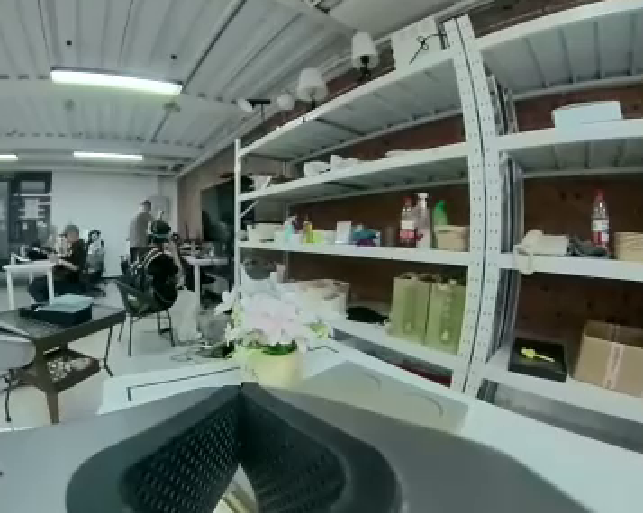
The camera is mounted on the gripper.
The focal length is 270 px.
Prompt: Depth estimate for point [335, 265], please. [feet] Leave out the unit.
Response: 8.0

Prompt: What is the depth value of point [58, 94]? [feet] Leave out the unit.
Response: 6.4

Prompt: Tell me whether point [380, 267] is closer to the camera than point [442, 364]. (yes/no)
Response: No.

Prompt: Point [442, 364] and point [58, 94]: distance? [feet] Leave out the unit.
Response: 14.2

Prompt: For the log: distance between point [184, 78] and point [335, 265]? [feet] Leave out the unit.
Response: 8.1

Prompt: How far does the camera sit from point [184, 78]? [feet] Leave out the unit.
Response: 7.6

